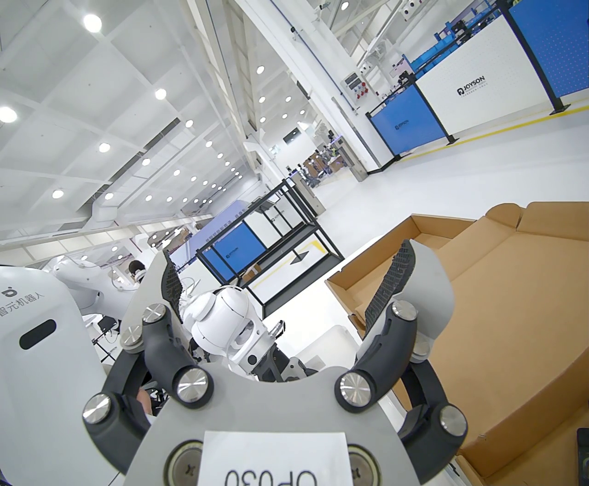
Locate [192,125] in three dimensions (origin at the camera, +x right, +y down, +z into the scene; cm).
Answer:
(-186.6, -263.5, 463.0)

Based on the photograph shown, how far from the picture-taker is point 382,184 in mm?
3862

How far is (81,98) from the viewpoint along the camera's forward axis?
257.3cm

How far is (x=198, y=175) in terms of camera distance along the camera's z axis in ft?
19.04

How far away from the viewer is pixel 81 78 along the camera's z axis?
2367mm

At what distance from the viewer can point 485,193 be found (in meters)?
1.67

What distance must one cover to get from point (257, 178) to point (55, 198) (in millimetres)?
3982

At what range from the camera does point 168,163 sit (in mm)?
4987

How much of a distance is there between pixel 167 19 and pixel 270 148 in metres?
3.48

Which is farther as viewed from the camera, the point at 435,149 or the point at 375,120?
the point at 375,120

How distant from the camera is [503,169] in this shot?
5.667 ft

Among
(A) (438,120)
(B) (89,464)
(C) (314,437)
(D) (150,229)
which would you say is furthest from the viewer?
(D) (150,229)

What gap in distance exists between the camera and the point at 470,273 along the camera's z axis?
35.5 centimetres

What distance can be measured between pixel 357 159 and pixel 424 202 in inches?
109.20

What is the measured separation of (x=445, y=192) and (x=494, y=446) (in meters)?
2.58

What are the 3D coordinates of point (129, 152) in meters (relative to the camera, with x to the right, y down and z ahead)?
(-2.773, -1.794, 4.016)

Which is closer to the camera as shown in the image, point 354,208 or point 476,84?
point 476,84

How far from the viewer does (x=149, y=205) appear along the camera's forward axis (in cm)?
560.3

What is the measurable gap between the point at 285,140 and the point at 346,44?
2.59m

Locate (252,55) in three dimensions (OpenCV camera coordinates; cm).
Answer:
(-44.7, -343.0, 367.4)

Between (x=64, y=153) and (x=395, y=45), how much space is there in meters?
5.50

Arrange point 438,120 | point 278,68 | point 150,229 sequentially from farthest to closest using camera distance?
point 150,229 > point 278,68 > point 438,120

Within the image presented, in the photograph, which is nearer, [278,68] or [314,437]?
[314,437]
